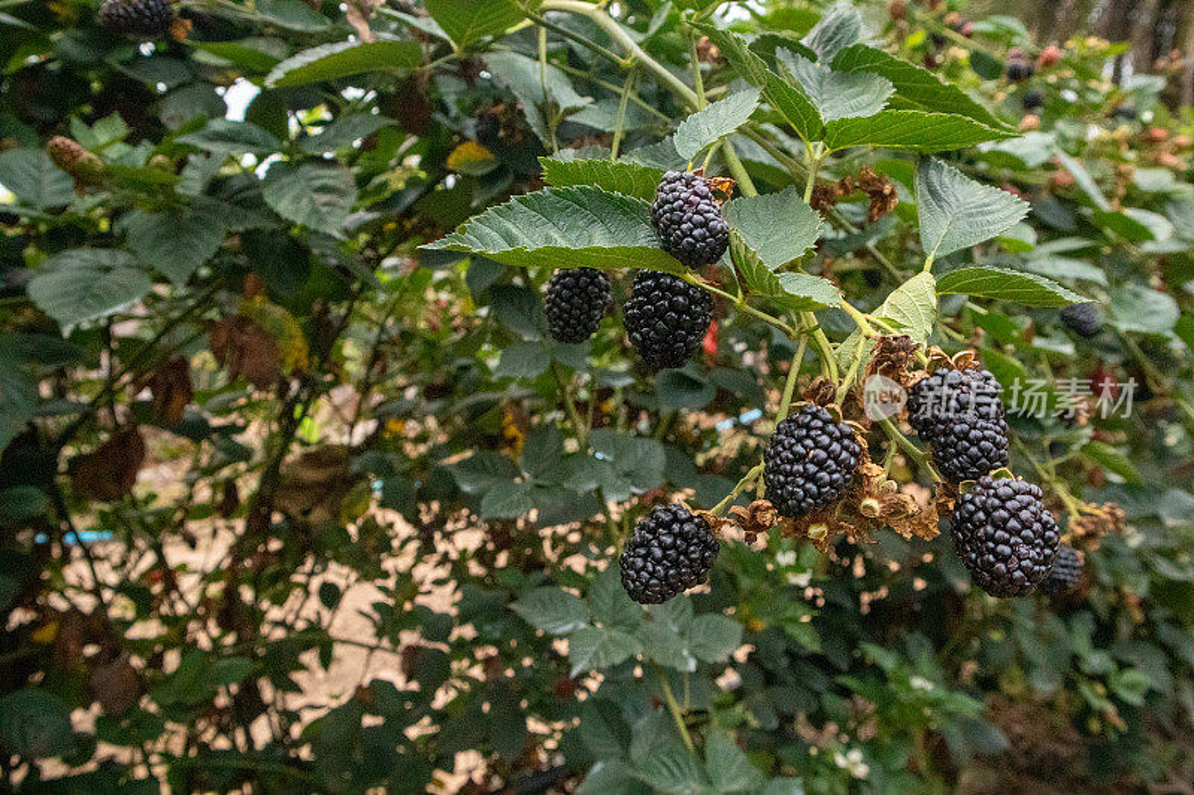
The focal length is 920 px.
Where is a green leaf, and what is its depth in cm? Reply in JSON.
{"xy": [564, 231], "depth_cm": 21.5}
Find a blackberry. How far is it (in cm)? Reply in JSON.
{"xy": [809, 461], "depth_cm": 20.4}
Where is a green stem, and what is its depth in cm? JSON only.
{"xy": [675, 710], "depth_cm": 37.0}
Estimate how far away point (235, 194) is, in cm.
40.1
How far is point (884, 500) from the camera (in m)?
0.22
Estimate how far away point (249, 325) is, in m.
0.46
